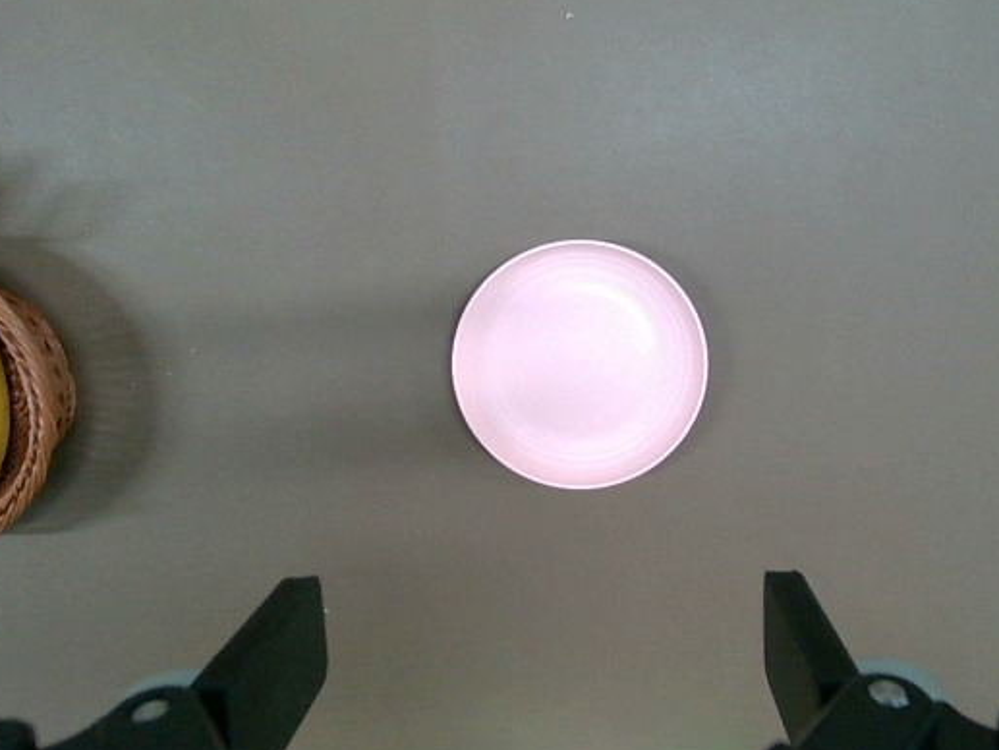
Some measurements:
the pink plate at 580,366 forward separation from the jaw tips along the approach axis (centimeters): 43
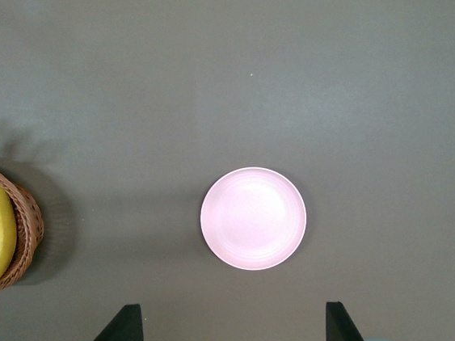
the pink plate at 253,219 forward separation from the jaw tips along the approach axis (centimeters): 43
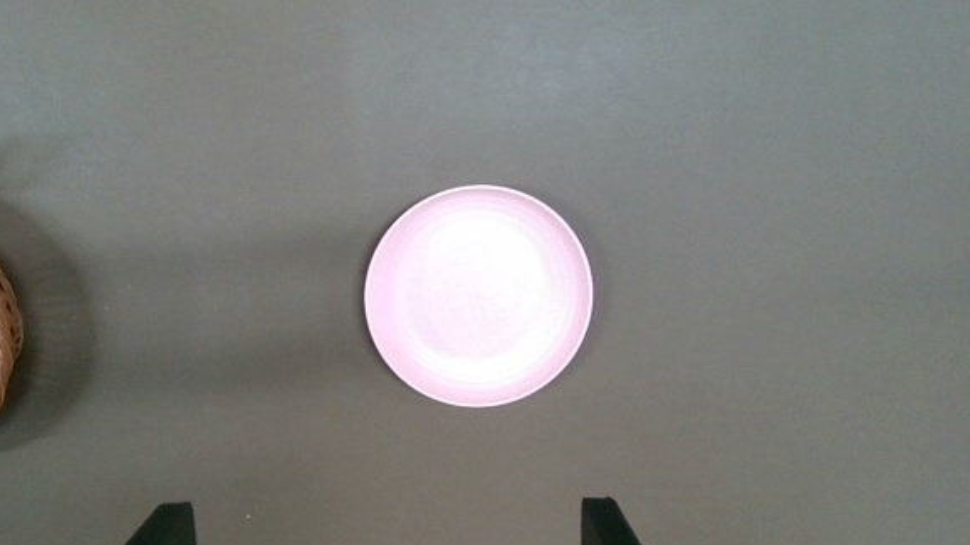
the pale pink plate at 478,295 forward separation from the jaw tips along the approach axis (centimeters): 42
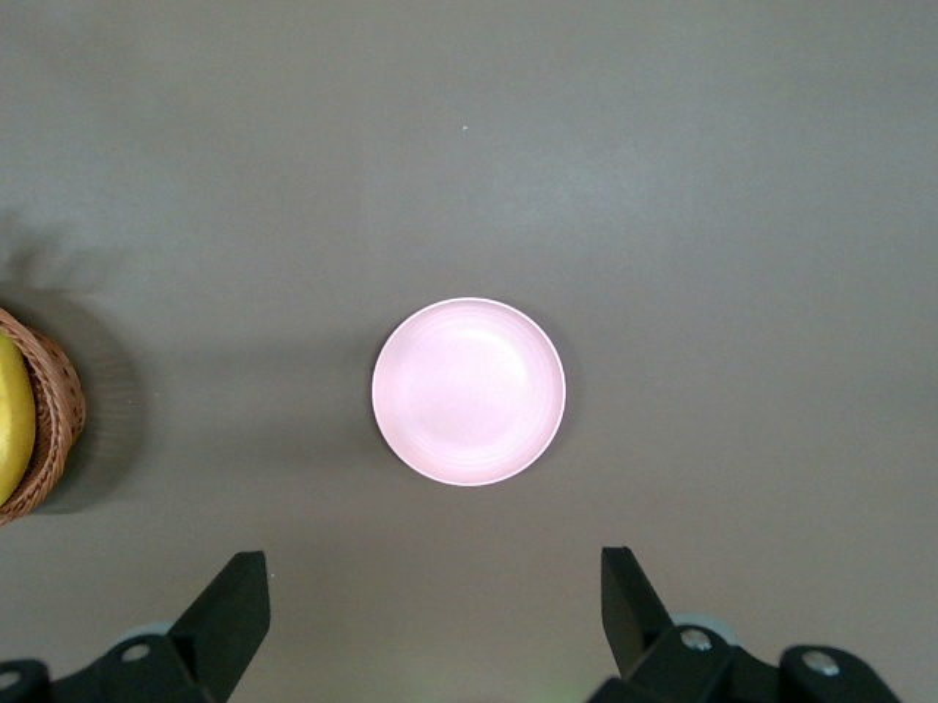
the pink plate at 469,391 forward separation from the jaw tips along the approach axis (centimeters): 43
